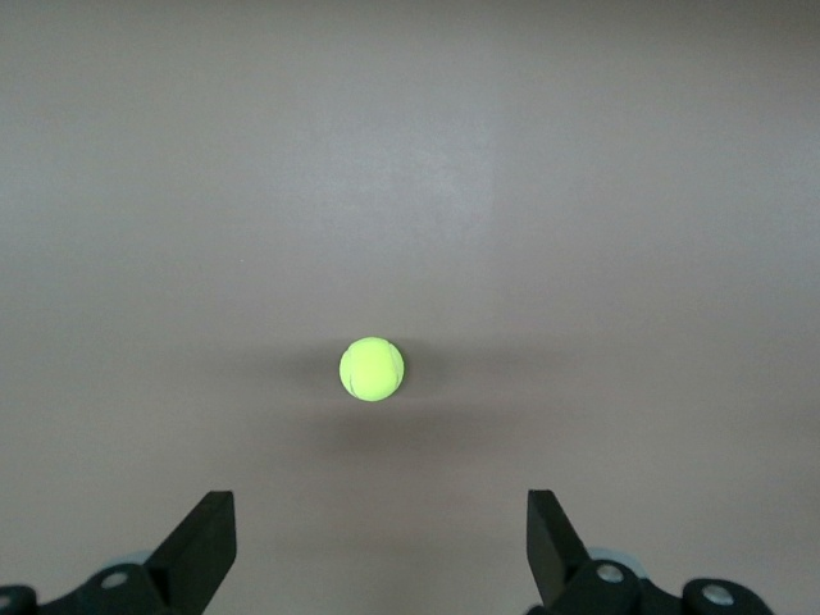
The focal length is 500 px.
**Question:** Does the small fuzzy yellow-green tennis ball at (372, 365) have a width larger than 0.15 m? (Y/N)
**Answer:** N

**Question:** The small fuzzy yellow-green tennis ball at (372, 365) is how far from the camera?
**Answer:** Around 47 cm.

